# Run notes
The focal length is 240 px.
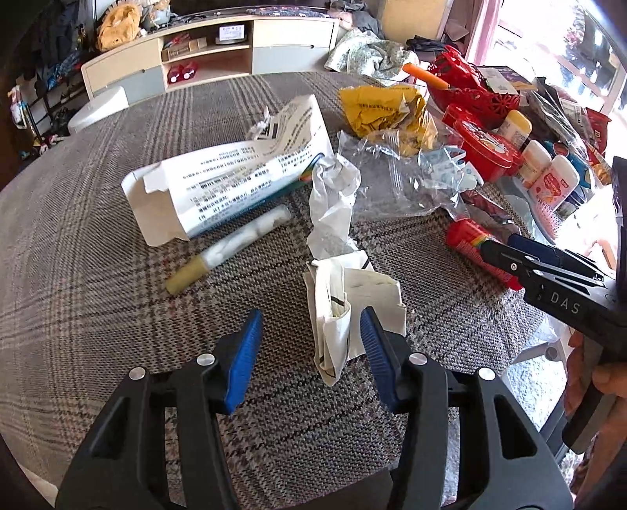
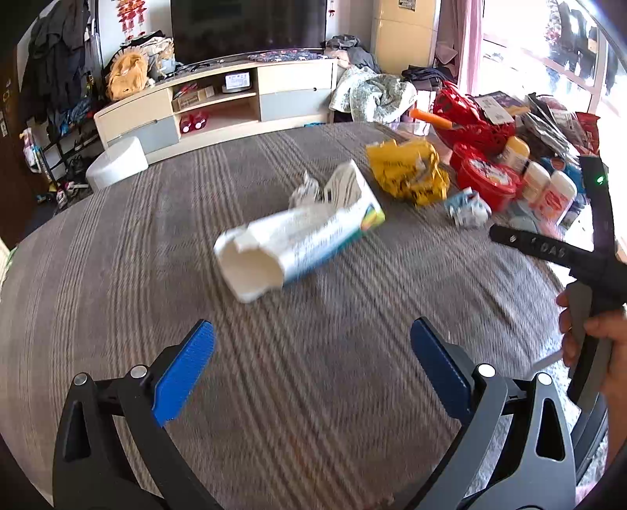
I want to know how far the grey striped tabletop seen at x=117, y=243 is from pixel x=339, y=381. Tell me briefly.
Just about 0.304m.
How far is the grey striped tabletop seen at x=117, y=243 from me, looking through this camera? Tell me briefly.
0.237m from the camera.
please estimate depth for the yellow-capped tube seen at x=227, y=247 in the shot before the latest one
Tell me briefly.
Approximately 0.151m.
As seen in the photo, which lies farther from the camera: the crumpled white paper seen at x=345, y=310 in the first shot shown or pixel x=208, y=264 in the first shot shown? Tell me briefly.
I'd go with pixel x=208, y=264 in the first shot shown.
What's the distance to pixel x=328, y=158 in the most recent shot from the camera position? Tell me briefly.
Maybe 0.358m.
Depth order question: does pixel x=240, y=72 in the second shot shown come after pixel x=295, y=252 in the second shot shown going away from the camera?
yes
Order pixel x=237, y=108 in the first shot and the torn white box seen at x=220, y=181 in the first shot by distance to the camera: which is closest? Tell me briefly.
The torn white box seen at x=220, y=181 in the first shot is the nearer one.
